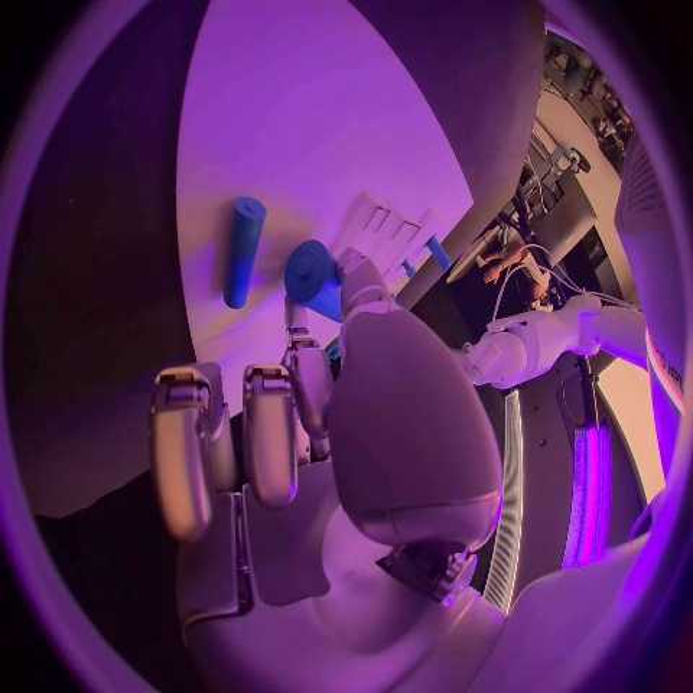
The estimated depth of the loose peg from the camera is 76 mm.
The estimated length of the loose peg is 48 mm.
